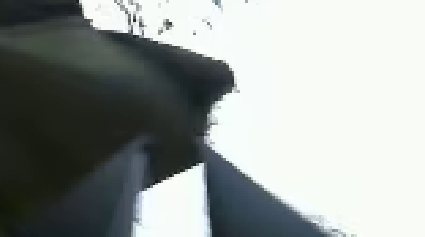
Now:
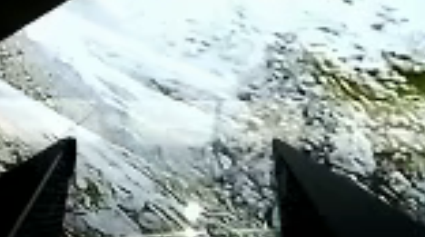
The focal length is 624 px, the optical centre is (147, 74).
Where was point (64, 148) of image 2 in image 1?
on the gripper
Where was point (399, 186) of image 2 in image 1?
out of view
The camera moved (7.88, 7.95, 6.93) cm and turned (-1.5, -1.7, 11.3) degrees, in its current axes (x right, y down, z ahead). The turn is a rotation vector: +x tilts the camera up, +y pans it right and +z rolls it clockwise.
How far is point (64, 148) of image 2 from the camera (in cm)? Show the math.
In image 1: it moves with the camera, so can't triangulate
Estimated depth ≈ 15.6 cm
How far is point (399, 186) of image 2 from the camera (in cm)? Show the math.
In image 1: out of view, so can't triangulate
Estimated depth ≈ 25.5 cm
